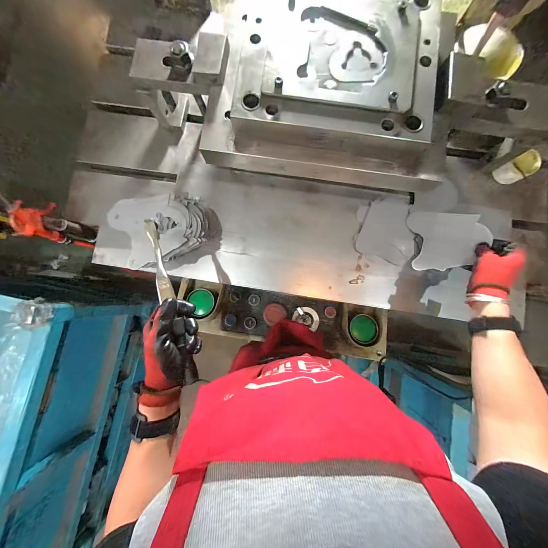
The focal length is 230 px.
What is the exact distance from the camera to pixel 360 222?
1.764ft

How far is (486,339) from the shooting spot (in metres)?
0.37

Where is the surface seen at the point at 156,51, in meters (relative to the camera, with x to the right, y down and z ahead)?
(-0.218, -0.414, 0.435)

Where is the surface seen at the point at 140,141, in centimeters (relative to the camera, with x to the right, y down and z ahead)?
(-34.1, -33.8, 59.8)

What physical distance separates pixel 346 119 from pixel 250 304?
17.12 inches

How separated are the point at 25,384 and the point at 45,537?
0.48m

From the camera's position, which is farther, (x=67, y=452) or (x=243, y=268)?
(x=67, y=452)

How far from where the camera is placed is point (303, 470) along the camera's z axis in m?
0.19

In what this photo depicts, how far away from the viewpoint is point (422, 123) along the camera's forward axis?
1.217ft

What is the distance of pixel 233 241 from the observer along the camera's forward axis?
1.822 feet

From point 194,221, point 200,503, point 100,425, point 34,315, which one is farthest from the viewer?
point 100,425

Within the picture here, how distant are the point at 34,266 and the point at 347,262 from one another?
67.39 inches

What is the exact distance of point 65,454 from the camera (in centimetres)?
69.4

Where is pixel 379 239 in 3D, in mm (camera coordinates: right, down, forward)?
(244, -79, 540)

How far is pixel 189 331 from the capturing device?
0.37m

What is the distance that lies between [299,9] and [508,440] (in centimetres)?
70.6

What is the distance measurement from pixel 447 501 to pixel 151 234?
439 mm

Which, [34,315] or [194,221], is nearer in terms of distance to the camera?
[194,221]

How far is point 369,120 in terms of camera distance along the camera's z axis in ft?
1.23

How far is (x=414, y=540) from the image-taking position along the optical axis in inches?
5.87

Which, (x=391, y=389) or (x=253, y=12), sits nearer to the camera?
(x=253, y=12)

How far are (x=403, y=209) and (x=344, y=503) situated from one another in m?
0.55

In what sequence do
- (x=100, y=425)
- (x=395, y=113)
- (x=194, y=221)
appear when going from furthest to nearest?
(x=100, y=425)
(x=194, y=221)
(x=395, y=113)
